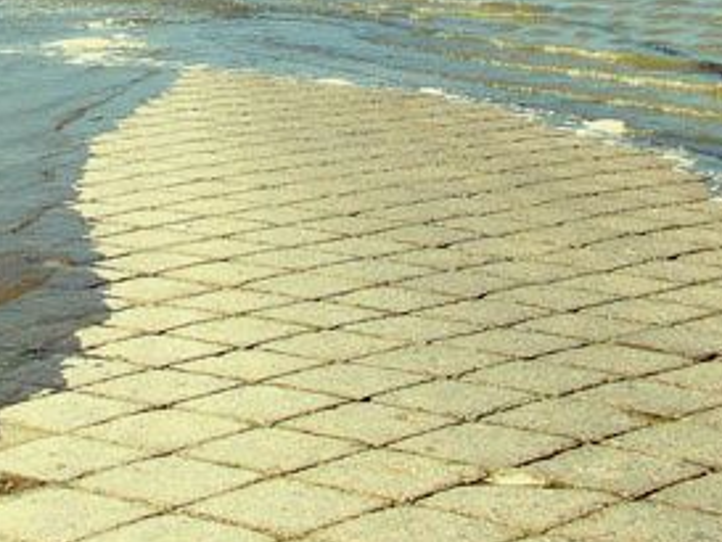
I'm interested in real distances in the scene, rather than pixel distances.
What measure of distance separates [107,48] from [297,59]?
1.73 m

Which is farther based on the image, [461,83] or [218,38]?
[218,38]

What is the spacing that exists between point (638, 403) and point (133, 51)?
448 inches

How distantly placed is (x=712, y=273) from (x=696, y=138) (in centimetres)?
455

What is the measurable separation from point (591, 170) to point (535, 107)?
295 centimetres

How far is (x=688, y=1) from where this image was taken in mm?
24756

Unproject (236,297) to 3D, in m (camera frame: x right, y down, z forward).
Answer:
(-0.46, 0.10, 7.24)

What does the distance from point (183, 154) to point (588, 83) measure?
5.39 metres

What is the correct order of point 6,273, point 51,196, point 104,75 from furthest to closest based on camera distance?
point 104,75, point 51,196, point 6,273

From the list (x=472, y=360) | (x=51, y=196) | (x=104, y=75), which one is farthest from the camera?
(x=104, y=75)

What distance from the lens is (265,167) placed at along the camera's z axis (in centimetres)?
1032

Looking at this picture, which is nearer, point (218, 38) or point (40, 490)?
point (40, 490)

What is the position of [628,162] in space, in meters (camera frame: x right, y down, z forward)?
(1.48, -0.60, 10.94)

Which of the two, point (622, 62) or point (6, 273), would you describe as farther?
point (622, 62)

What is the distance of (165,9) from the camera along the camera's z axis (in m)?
21.7

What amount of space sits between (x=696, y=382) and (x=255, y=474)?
169 centimetres

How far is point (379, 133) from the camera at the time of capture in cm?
1165

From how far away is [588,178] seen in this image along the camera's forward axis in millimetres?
10232

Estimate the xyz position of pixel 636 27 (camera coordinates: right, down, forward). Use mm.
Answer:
(2899, -2579, 20814)

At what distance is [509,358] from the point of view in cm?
638

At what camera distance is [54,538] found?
4601 millimetres

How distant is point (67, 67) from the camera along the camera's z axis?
15.2 metres

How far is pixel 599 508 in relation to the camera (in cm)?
487
